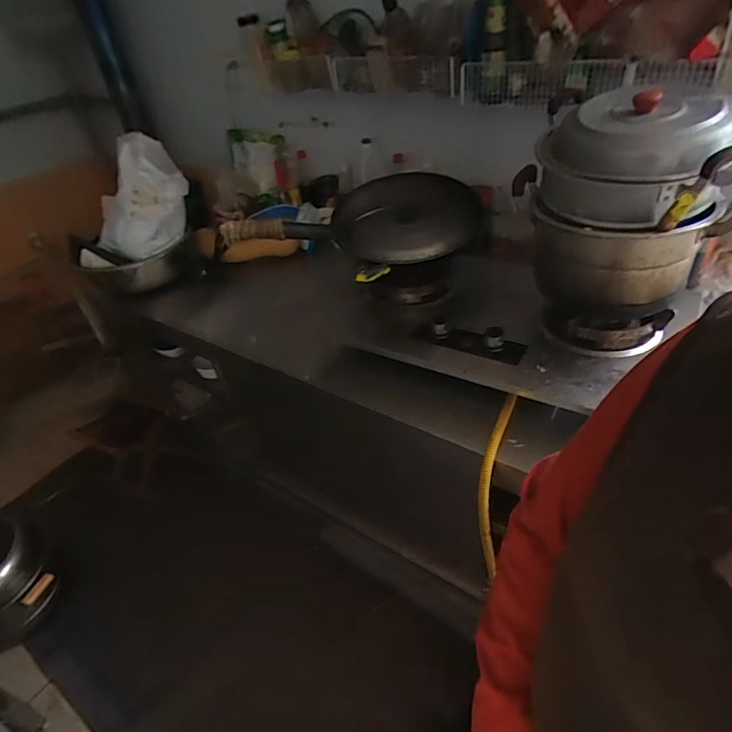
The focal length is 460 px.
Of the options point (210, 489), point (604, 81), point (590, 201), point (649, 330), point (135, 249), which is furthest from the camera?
point (210, 489)

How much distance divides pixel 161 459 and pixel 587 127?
66.15 inches

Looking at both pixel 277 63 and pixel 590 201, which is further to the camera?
pixel 277 63

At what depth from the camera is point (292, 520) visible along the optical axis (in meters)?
1.62

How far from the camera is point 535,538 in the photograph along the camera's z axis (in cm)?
38.9

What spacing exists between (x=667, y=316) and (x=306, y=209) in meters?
1.11

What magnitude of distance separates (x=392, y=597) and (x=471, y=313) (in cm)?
95.0

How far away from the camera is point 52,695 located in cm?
133.1

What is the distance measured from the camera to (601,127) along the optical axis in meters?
0.68

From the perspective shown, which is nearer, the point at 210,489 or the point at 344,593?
the point at 344,593

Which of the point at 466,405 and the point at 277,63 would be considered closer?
the point at 466,405

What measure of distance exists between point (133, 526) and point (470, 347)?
138.5cm

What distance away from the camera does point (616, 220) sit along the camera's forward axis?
68.9 cm

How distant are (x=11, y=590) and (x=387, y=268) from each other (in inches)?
57.02

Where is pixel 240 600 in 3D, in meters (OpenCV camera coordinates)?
(-0.425, 0.791, 1.560)

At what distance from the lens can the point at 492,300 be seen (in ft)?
3.27

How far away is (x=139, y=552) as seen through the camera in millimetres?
1579

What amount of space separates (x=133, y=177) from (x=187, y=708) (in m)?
1.60

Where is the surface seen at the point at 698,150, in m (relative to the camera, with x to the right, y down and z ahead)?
(0.452, -0.293, 0.629)

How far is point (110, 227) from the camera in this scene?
1467 millimetres

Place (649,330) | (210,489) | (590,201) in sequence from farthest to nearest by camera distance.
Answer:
(210,489) > (649,330) > (590,201)

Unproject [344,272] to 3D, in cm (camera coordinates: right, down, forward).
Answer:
(-5.1, -21.8, 108.1)

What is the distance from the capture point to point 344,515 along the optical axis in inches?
60.58
